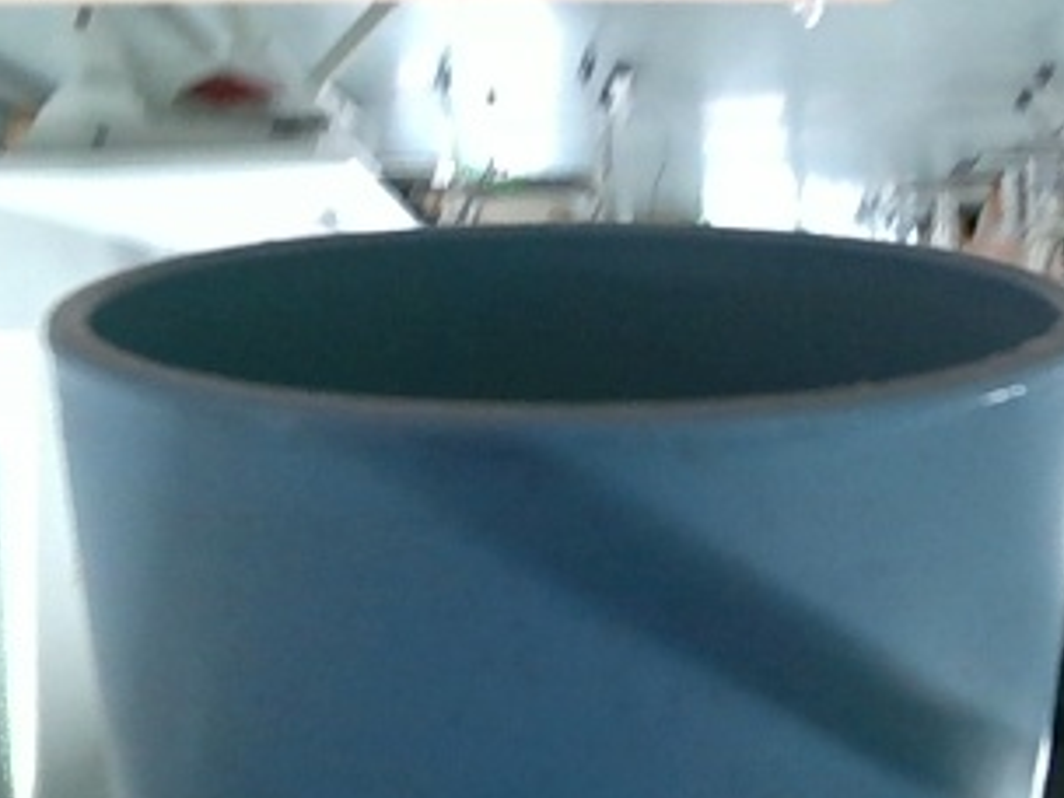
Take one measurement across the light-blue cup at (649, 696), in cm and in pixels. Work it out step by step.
Real span ~ 6.7 cm
Edge pixels: (106, 696), (1051, 696)
Span in the image = 1051 - 106 = 945 px
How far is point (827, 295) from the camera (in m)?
0.14
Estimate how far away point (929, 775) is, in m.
0.09
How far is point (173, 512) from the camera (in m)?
0.08
